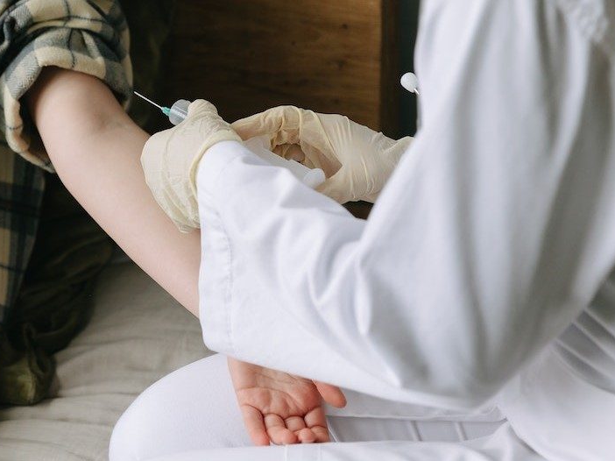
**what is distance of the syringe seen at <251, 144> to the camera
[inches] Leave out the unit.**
40.9

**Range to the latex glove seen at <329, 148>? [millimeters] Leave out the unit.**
1046

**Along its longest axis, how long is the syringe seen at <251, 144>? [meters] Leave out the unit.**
0.158

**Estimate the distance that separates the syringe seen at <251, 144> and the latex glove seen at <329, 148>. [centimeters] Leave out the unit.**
6.2

